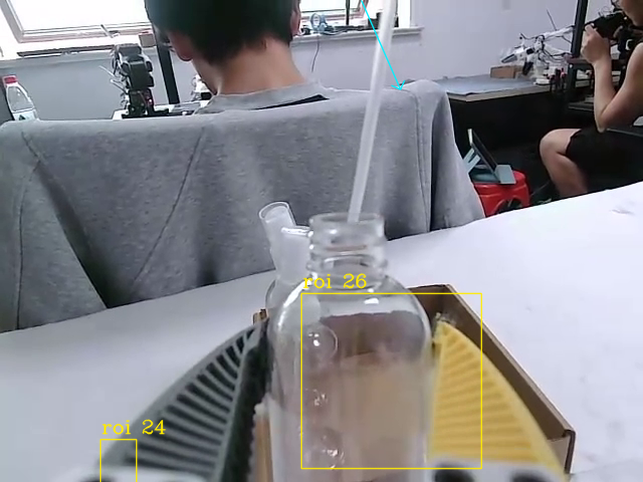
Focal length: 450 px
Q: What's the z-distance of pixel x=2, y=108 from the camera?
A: 1545 millimetres
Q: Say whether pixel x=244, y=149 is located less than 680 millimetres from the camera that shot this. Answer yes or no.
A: yes
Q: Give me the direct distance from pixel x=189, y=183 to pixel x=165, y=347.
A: 160 millimetres
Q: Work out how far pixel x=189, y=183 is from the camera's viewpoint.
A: 448 millimetres
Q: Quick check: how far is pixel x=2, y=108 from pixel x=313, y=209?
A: 1570 millimetres
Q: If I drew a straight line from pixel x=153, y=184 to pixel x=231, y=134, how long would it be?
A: 91 millimetres
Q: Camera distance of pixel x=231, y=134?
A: 439 millimetres
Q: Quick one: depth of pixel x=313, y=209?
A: 489 millimetres
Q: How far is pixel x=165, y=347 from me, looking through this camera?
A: 392 millimetres
